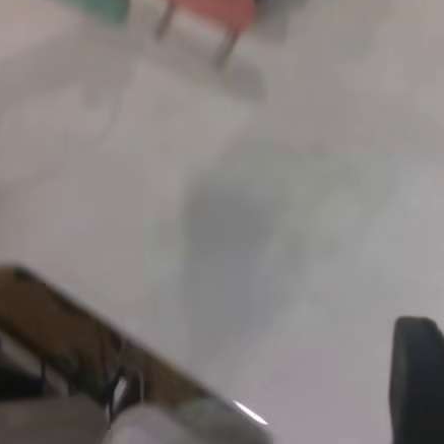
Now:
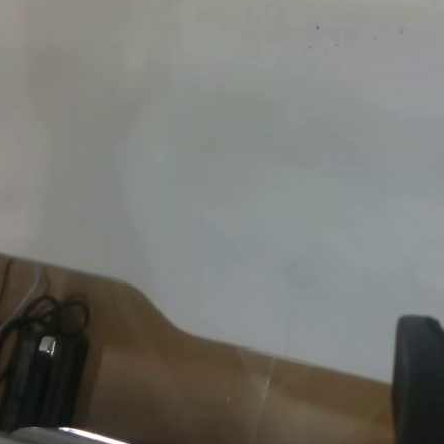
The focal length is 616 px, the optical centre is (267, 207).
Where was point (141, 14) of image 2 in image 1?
[317, 187]
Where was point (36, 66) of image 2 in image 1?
[223, 217]
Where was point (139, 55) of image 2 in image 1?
[307, 228]
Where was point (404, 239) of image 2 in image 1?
out of view
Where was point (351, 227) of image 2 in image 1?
out of view
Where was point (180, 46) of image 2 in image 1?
[344, 227]
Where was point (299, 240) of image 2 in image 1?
out of view
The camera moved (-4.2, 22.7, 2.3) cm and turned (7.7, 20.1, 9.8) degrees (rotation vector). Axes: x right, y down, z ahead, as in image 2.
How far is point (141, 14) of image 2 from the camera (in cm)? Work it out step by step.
In image 1: (317, 187)
Lens distortion: small
Without the rotation = (317, 187) rotated by (-7.7, -20.1, -9.8) degrees = (100, 282)
Parallax in y = 282 − 14 = 268 px
Pixels from centre = 282 − 207 = 75 px
Depth = (focal length × move down − pixels from centre × move ahead) ÷ parallax = (616 × 22.7 − 75 × 2.3) ÷ 268 = (13983.2 − 172.5) ÷ 268 = 13810.7 ÷ 268 = 51.5 cm
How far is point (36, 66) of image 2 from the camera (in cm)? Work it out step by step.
In image 1: (223, 217)
Lens distortion: small
Without the rotation = (223, 217) rotated by (-7.7, -20.1, -9.8) degrees = (-1, 334)
Parallax in y = 334 − 66 = 268 px
Pixels from centre = 334 − 207 = 127 px
Depth = (focal length × move down − pixels from centre × move ahead) ÷ parallax = (616 × 22.7 − 127 × 2.3) ÷ 268 = (13983.2 − 292.1) ÷ 268 = 13691.1 ÷ 268 = 51.1 cm
